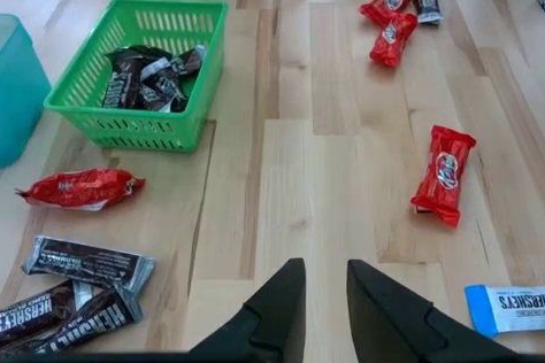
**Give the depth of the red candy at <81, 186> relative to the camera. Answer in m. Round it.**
Approx. 0.28m

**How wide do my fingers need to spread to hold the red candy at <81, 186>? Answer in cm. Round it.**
Approx. 3cm

